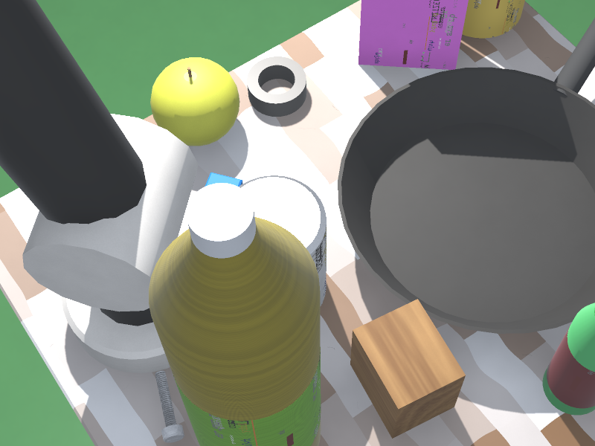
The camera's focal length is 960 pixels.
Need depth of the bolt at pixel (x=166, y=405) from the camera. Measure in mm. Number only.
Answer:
695
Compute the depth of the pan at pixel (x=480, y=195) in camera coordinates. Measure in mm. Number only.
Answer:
785
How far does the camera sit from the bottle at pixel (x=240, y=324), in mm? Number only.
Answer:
457
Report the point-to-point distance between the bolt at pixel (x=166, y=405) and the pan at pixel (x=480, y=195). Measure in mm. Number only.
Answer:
302
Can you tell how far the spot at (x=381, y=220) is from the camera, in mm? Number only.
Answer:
775
